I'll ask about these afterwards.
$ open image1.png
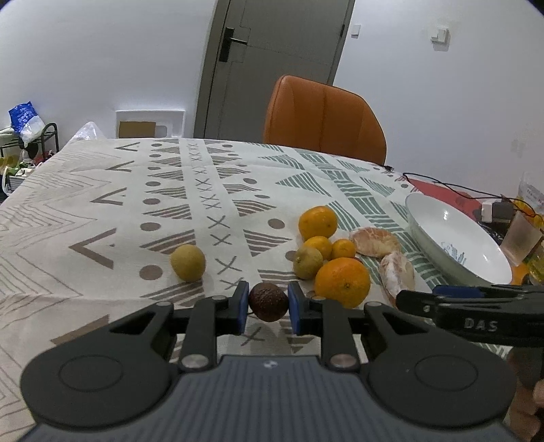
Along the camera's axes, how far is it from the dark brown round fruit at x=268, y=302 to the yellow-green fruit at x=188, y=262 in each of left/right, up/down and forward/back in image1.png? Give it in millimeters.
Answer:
Left 57 mm / up 13 mm / forward 47 mm.
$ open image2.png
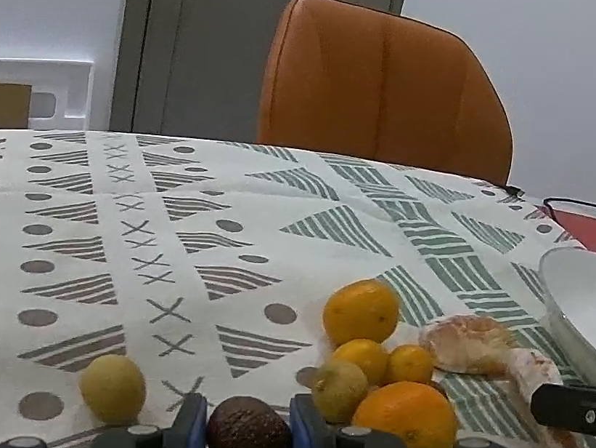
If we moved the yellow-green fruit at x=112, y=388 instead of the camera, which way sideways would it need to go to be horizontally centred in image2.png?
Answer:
Right.
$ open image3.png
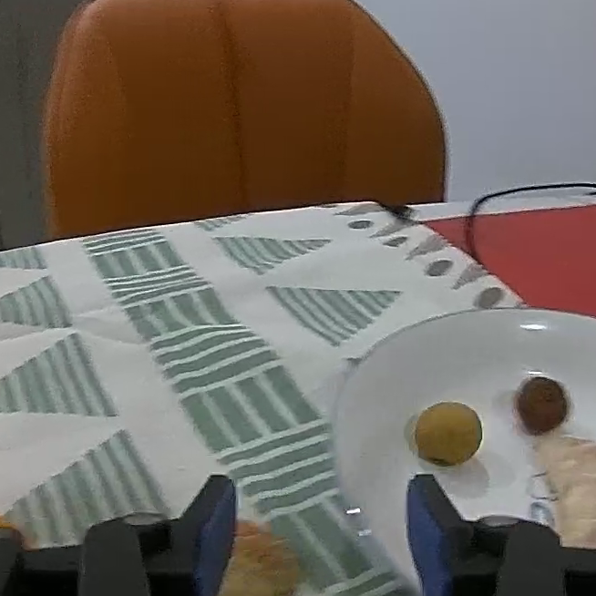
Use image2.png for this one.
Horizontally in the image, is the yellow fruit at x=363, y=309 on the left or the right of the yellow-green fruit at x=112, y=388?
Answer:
Right.
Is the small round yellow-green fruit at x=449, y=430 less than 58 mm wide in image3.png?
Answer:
Yes.
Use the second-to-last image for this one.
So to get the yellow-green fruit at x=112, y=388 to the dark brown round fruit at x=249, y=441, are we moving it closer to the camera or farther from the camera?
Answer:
Closer.
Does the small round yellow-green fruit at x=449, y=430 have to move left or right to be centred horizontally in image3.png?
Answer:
Left.
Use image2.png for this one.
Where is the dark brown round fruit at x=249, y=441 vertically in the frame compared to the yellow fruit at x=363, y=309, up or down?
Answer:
Down.
